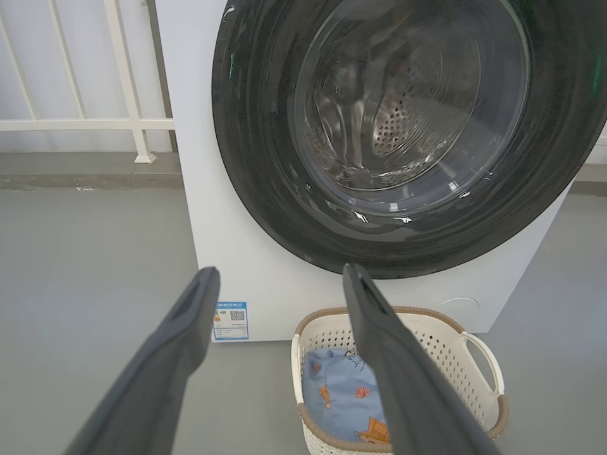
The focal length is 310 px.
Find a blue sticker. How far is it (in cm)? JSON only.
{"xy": [230, 327], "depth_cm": 58.5}
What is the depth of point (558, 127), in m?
0.372
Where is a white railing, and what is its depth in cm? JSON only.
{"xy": [134, 124], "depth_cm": 114.0}
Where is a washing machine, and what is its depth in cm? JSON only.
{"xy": [390, 121], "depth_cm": 44.3}
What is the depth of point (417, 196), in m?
0.486
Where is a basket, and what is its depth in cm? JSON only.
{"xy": [323, 330], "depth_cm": 54.9}
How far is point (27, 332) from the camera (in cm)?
63.0
